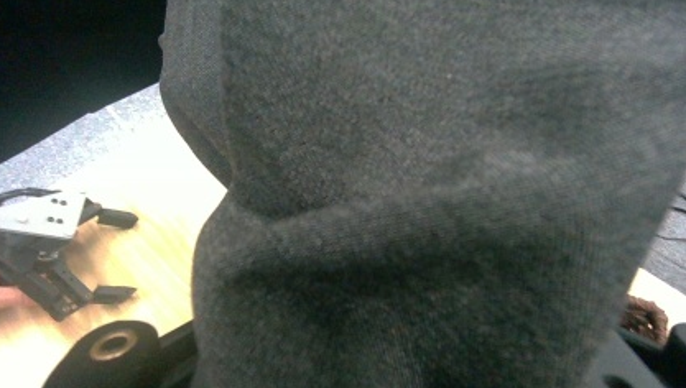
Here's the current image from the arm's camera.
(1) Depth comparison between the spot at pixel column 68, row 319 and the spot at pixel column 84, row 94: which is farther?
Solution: spot at pixel column 84, row 94
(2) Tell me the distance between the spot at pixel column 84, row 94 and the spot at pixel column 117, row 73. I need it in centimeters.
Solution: 12.2
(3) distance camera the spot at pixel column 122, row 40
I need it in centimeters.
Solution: 109.2
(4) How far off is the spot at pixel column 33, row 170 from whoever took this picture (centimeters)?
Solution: 111.6
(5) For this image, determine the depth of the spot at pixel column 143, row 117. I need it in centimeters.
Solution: 123.3
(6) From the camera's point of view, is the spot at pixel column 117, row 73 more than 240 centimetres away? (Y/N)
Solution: N
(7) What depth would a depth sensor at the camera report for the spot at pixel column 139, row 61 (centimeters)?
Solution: 117.0
